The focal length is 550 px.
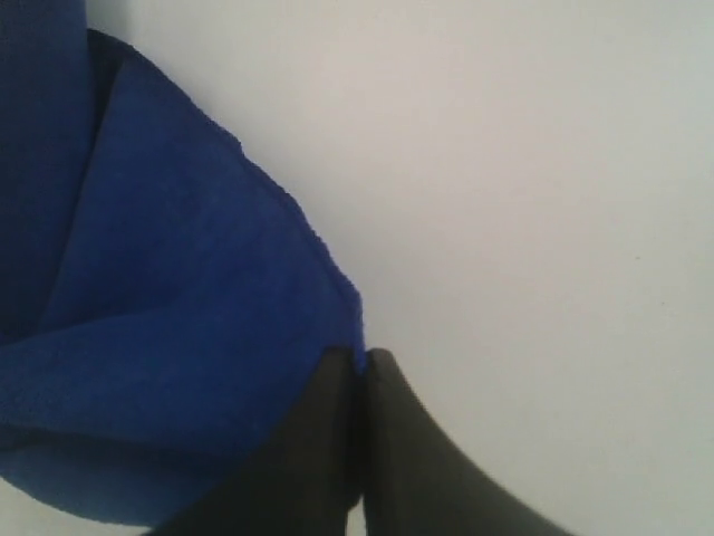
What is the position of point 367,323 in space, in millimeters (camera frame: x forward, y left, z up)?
(249, -5, -35)

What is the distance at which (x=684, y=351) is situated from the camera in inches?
9.55

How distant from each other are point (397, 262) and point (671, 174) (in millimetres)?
130

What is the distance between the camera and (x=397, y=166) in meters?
0.257

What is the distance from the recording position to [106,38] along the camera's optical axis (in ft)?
0.876

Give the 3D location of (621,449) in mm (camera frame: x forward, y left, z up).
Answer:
(239, -115, -88)

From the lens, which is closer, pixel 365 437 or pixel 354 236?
pixel 365 437

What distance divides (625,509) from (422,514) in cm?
22.0

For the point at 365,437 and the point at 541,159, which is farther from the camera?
the point at 541,159

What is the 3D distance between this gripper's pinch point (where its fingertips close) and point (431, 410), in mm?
135

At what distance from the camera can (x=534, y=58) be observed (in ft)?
0.858

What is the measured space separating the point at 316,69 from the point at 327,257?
91 millimetres

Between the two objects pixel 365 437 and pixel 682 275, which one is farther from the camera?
pixel 682 275

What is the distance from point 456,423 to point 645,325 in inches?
3.69

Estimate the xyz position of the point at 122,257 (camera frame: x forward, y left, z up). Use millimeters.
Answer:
(248, 105, -6)

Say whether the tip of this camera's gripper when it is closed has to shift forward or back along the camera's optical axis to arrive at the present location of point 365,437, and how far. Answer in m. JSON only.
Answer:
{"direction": "back", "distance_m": 0.025}

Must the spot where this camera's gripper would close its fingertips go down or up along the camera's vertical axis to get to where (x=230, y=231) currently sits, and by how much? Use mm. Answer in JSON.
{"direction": "up", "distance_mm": 38}

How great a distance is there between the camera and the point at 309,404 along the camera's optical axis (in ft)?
0.297

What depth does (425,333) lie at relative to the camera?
0.814ft

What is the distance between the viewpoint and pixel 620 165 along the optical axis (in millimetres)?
254

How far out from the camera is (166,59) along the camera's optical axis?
10.56 inches

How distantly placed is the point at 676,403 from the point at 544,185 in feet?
0.360

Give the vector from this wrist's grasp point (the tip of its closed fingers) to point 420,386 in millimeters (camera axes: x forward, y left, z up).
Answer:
(125, -29, -31)

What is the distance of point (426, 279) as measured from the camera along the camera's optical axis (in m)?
0.251
